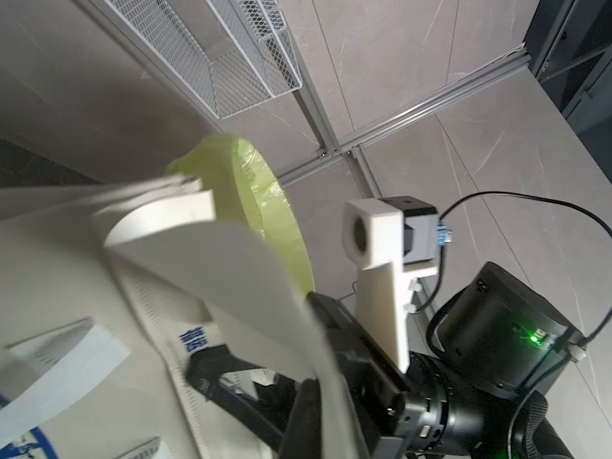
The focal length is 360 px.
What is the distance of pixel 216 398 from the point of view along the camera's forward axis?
184mm

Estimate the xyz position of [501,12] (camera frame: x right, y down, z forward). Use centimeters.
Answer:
(40.4, -42.0, 68.7)

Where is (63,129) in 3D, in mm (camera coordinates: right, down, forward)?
(-384, -151, 577)

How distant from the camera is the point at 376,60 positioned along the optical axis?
27.02 inches

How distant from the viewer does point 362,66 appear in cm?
69.4

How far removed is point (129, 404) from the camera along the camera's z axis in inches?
6.87

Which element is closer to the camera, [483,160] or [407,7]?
[407,7]

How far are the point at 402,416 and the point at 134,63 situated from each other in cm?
54.7

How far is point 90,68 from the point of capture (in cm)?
50.3

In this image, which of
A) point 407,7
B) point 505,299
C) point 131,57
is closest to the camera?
point 505,299

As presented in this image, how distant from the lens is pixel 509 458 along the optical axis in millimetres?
232

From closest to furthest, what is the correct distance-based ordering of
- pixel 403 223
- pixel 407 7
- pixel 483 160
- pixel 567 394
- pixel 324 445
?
pixel 324 445 → pixel 403 223 → pixel 407 7 → pixel 567 394 → pixel 483 160

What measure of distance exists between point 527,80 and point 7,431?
1051 mm

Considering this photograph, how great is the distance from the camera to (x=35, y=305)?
15.1 cm

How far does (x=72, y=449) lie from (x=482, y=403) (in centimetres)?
23.5

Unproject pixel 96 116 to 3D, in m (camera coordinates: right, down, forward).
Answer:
(-0.334, -0.172, 0.578)

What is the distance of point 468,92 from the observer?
0.868m

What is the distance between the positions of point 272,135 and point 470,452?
670 millimetres

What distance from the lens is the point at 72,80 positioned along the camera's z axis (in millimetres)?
509

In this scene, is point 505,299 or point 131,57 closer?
point 505,299

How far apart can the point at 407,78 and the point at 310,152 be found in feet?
0.959

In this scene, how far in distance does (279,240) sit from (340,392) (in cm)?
57.3

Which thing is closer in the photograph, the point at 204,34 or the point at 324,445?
the point at 324,445
